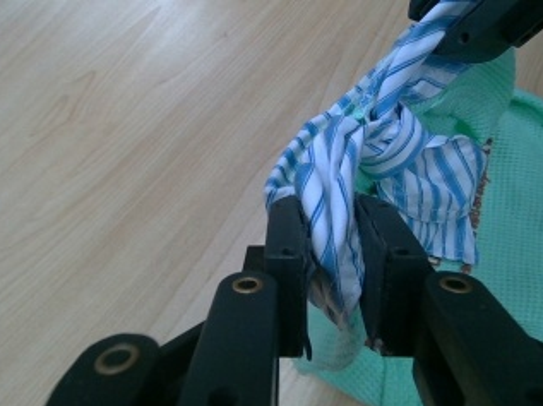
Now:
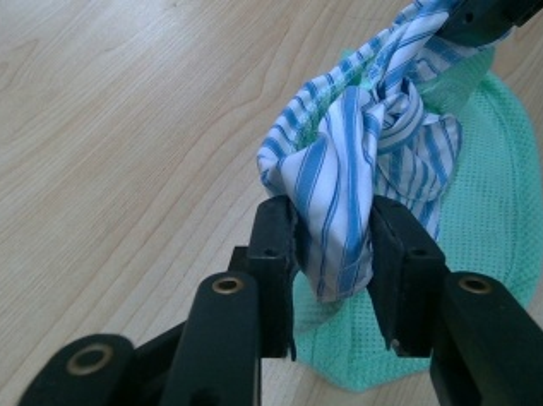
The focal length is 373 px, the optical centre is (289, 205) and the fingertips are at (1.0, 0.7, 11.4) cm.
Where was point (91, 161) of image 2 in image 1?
[152, 196]
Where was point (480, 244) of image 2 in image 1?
[541, 286]
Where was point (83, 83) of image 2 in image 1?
[140, 115]
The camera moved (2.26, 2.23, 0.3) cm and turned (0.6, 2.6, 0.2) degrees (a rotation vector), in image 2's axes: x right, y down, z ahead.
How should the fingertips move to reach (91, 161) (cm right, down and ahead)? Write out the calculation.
In image 1: (152, 196)
Lens distortion: small
Corrected for the turn = (152, 196) rotated by (-0.6, -2.6, -0.2) degrees = (132, 200)
Shift in x = 132 − 91 = 41 px
Pixels from centre = 132 − 289 = -157 px
Depth = (focal length × move right − pixels from centre × move ahead) / shift = (373 × 2.26 − (-157) × 0.3) / 41 = (842.98 − (-47.1)) / 41 = 890.08 / 41 = 21.7 cm
Right of the camera = (x − centre x) × depth / focal length = (91 − 289) × 21.7 / 373 = -11.5 cm
Down from the camera = (y − centre y) × depth / focal length = (161 − 205) × 21.7 / 373 = -2.6 cm
Offset = (right, down, depth) − fingertips = (-11.5, -2.6, 21.7) − (1.0, 0.7, 11.4) = (-12.5, -3.3, 10.3) cm
Would the fingertips close on that exact spot? no
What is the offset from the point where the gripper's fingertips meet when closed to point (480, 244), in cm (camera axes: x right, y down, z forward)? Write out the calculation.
In image 1: (541, 286)
Lens distortion: small
Corrected for the turn = (541, 286) rotated by (-0.6, -2.6, -0.2) degrees = (518, 287)
Shift in y = 287 − 244 = 43 px
Pixels from centre = 287 − 205 = 82 px
Depth = (focal length × move down − pixels from centre × move ahead) / shift = (373 × 2.23 − 82 × 0.3) / 43 = (831.79 − 24.6) / 43 = 807.19 / 43 = 18.8 cm
Right of the camera = (x − centre x) × depth / focal length = (480 − 289) × 18.8 / 373 = 9.6 cm
Down from the camera = (y − centre y) × depth / focal length = (244 − 205) × 18.8 / 373 = 2.0 cm
Offset = (right, down, depth) − fingertips = (9.6, 2.0, 18.8) − (1.0, 0.7, 11.4) = (8.6, 1.3, 7.4) cm
Would the fingertips close on that exact spot? no
